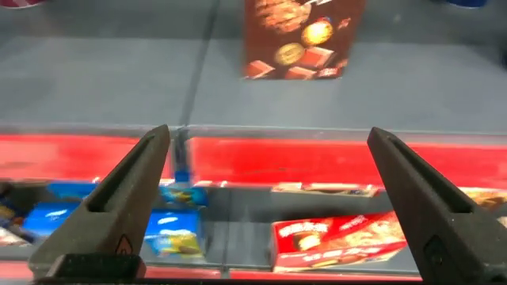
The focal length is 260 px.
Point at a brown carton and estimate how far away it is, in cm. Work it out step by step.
Location: (301, 36)
Endpoints: (244, 39), (352, 39)
Size in the image = 352 - 244 = 108 px
True size ≈ 8.9 cm
Depth = focal length · true size / size in the image = 260 · 8.9 / 108 = 21.4 cm
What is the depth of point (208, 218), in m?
0.587
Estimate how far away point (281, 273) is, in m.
0.499
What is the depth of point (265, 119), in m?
0.212
